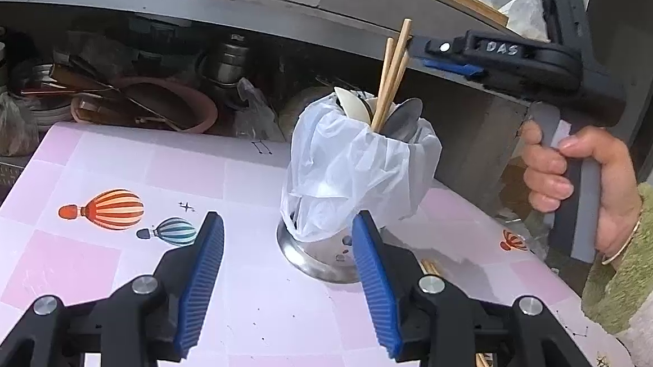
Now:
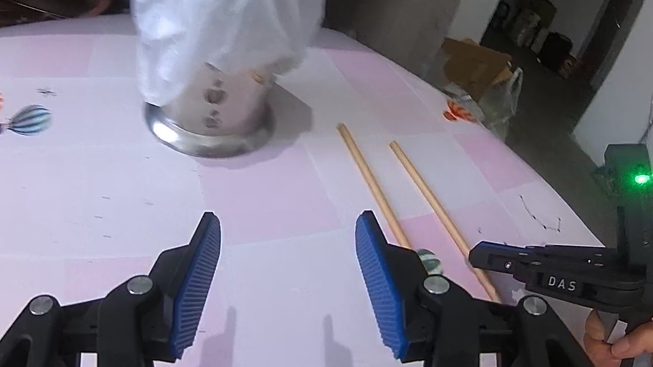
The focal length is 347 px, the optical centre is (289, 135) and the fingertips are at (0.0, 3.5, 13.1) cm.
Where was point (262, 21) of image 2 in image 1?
[400, 197]
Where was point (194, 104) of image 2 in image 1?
[332, 244]
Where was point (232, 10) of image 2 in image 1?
[384, 191]
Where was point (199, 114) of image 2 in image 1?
[334, 252]
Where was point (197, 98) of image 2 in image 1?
[336, 241]
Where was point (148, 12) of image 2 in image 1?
[309, 174]
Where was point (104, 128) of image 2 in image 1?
[247, 250]
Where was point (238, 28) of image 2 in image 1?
[385, 203]
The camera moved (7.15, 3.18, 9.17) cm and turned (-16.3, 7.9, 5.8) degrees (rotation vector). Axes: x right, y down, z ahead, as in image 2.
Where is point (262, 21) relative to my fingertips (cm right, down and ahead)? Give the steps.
In image 1: (400, 197)
Lens distortion: too large to triangulate
Depth by eye ≈ 20.0 cm
Right of the camera ≈ -1.6 cm
Down from the camera ≈ -6.9 cm
Offset = (right, down, depth) − fingertips = (-1.6, -6.9, 20.0) − (0.0, 3.5, 13.1) = (-1.6, -10.4, 6.9) cm
Would closing now pinch that exact spot? no
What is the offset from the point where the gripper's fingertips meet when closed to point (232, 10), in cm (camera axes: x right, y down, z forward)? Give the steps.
In image 1: (384, 191)
Lens distortion: too large to triangulate
Depth by eye ≈ 18.7 cm
Right of the camera ≈ -3.3 cm
Down from the camera ≈ -7.2 cm
Offset = (right, down, depth) − fingertips = (-3.3, -7.2, 18.7) − (0.0, 3.5, 13.1) = (-3.3, -10.7, 5.6) cm
Would closing now pinch that exact spot? no
